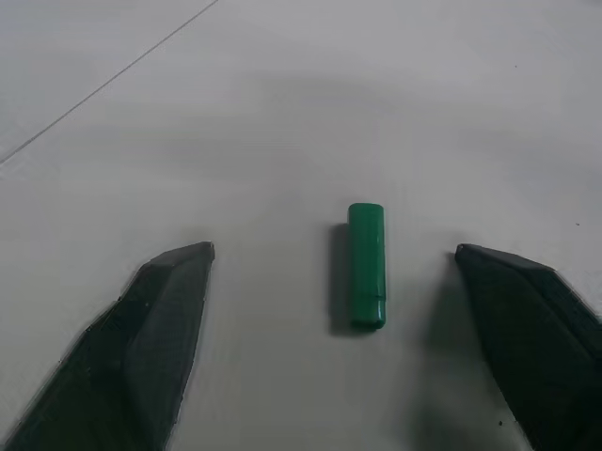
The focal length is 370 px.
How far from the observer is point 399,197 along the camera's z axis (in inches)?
4.22

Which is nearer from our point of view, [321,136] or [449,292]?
[449,292]

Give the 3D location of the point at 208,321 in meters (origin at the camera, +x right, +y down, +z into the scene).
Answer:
(-0.022, 0.023, 0.090)

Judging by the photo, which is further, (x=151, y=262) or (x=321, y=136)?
(x=321, y=136)

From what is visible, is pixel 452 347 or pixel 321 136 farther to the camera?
pixel 321 136

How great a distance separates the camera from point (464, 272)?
0.094m

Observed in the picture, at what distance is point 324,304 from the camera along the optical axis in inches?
3.66

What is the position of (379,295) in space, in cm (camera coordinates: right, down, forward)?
(1.8, 1.6, 8.6)

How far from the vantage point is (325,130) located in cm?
12.3

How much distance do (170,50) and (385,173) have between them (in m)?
0.105

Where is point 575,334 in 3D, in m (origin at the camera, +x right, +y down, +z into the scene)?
(0.045, 0.018, 0.060)

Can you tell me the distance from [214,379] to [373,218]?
0.175ft

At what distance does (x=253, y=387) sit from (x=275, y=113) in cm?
8.8

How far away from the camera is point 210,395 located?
8.1 cm

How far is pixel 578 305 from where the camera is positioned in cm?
6.4

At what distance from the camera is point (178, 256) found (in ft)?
0.273

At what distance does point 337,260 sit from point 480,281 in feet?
0.114

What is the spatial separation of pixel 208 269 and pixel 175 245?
0.049ft

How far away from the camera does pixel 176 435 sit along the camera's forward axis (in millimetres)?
77

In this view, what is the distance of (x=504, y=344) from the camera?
0.075 meters
